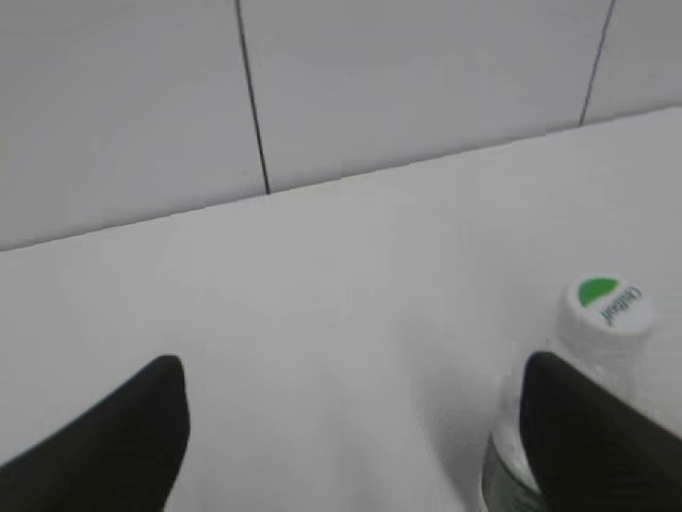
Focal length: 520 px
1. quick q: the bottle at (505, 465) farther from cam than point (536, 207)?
no
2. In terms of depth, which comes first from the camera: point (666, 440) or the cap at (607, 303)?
point (666, 440)
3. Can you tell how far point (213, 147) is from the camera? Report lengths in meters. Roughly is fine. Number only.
0.56
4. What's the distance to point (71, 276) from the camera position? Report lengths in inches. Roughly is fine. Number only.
20
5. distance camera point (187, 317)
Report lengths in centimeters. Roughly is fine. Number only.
45
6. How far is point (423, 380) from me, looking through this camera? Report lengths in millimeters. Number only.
385
